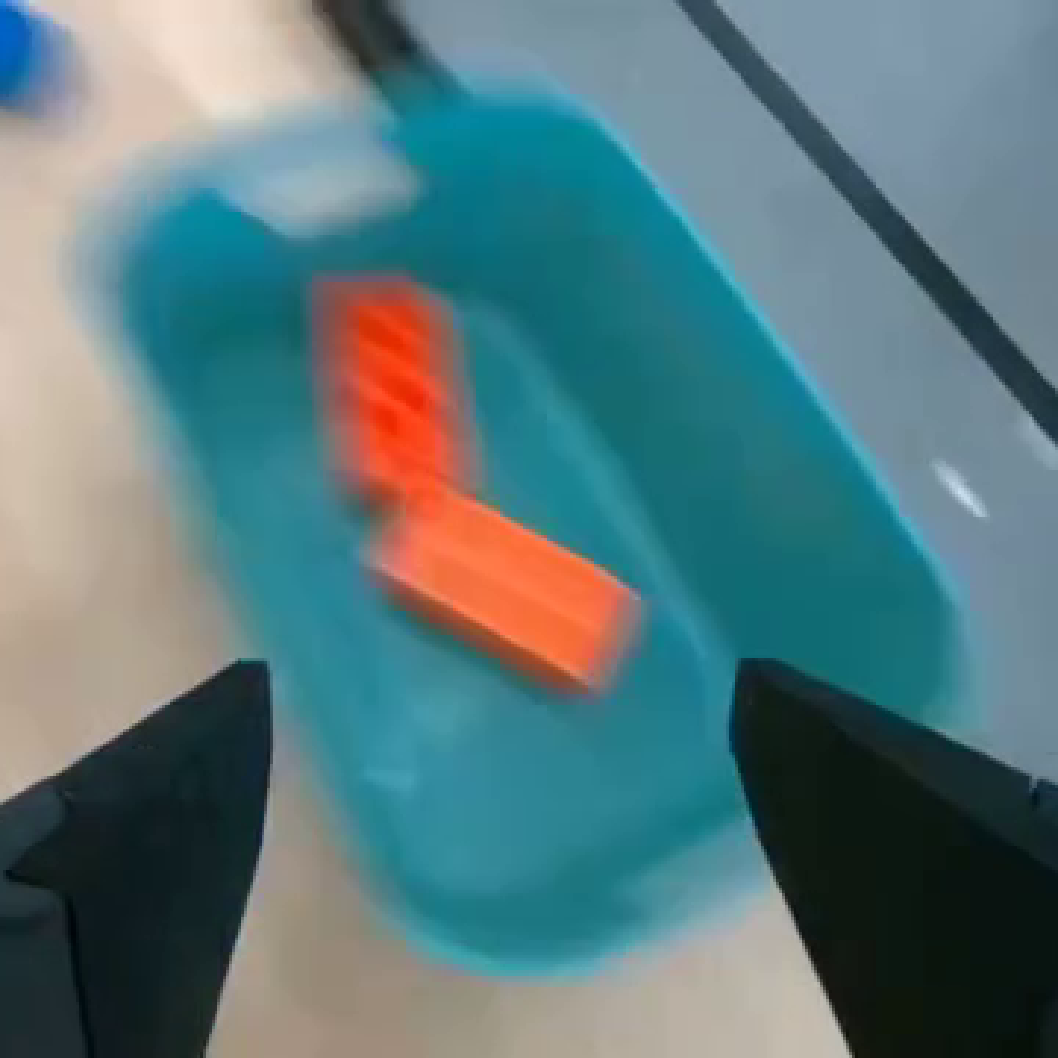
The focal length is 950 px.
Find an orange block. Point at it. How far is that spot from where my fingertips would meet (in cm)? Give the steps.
Where the fingertips would meet: at (501, 694), depth ≈ 10.9 cm
Orange block: at (495, 583), depth ≈ 25.7 cm
Forward = object depth - fingertip depth = 25.7 - 10.9 = 14.8 cm
Right of the fingertips ≈ 1.3 cm
Down from the fingertips ≈ -0.5 cm
Distance = √(forward² + right² + down²) = √(14.8² + 1.3² + (-0.5)²) = 14.9 cm
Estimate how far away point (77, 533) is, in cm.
27.4
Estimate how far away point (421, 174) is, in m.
0.264
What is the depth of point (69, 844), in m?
0.063
